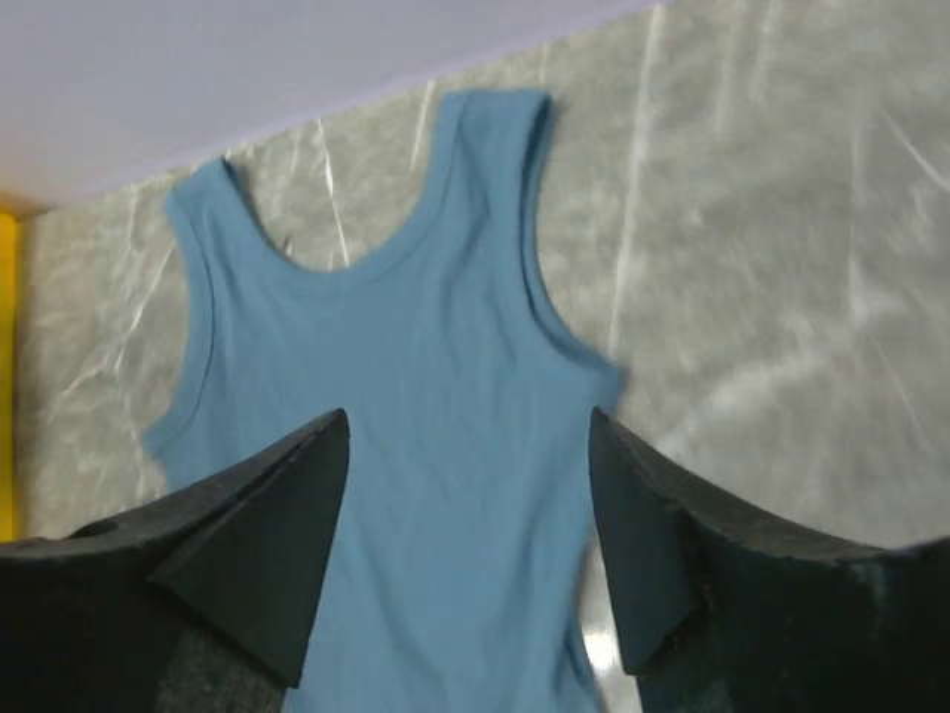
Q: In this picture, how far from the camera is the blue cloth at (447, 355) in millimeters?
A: 366
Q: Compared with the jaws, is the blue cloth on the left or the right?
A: left
